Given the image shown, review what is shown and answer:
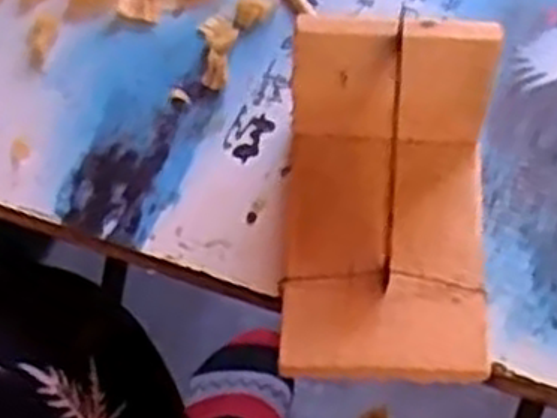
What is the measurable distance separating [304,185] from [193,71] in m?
0.078

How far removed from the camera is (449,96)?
383 mm

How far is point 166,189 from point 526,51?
167 mm

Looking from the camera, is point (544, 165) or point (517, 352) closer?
point (517, 352)

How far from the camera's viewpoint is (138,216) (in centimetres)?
39.9

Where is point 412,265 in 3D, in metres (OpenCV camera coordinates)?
(0.048, 0.021, 0.373)

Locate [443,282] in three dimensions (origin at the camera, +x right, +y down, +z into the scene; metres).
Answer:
(0.059, 0.026, 0.371)

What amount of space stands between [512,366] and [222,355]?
19.98 inches

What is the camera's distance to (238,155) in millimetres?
416

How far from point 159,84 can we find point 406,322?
148mm

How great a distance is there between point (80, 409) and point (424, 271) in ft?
0.464

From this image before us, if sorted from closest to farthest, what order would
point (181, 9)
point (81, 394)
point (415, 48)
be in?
point (415, 48), point (81, 394), point (181, 9)

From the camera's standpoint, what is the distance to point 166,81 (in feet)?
1.425

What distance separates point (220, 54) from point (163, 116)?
0.120ft

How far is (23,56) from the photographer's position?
1.444ft

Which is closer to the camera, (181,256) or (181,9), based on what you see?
(181,256)

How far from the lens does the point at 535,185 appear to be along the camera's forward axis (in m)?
0.409

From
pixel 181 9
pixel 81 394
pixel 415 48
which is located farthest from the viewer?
pixel 181 9

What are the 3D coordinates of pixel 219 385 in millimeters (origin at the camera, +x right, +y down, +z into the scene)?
(-47, 142, 837)

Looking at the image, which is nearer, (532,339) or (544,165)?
(532,339)

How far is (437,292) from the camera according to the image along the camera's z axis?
37.0 cm

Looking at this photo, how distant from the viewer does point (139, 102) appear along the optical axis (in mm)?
427

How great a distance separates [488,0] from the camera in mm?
460
